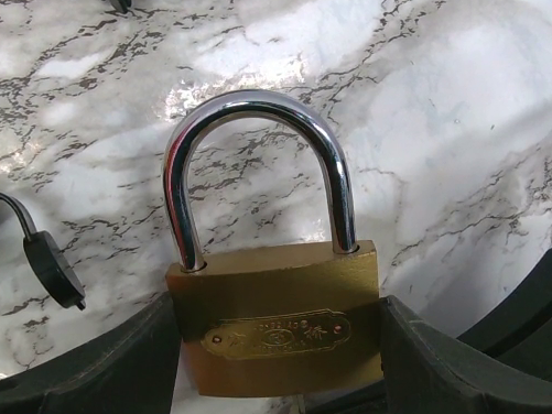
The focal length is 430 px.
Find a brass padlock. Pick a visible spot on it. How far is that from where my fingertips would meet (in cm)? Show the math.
Where the fingertips would meet: at (280, 305), depth ≈ 14.9 cm
Brass padlock: at (280, 322), depth ≈ 13.8 cm
Forward = object depth − fingertip depth = 13.8 − 14.9 = -1.1 cm
Right of the fingertips ≈ 0.0 cm
Down from the fingertips ≈ 0.4 cm
Straight-line distance = √(forward² + right² + down²) = √((-1.1)² + 0.0² + 0.4²) = 1.2 cm
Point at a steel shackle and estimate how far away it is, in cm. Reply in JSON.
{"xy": [246, 102], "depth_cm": 11.3}
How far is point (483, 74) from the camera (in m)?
0.188
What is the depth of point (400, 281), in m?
0.190
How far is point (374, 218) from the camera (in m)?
0.179
